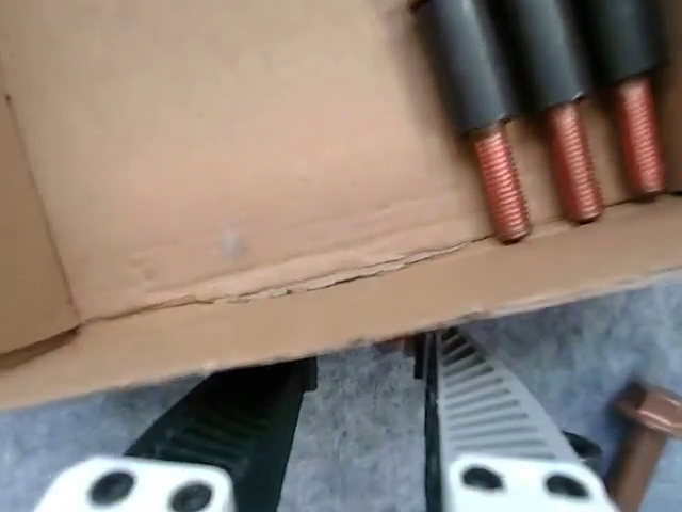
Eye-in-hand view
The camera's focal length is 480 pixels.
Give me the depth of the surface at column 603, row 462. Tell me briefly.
It's roughly 0.132 meters from the lens.
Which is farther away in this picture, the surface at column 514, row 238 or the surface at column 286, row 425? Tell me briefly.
The surface at column 514, row 238 is further away.
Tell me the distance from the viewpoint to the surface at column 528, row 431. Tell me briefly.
The camera is 0.083 meters from the surface at column 528, row 431.
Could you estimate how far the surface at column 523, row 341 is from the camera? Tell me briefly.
Approximately 0.132 meters.
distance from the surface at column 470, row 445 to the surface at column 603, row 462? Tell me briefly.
About 0.076 meters apart.
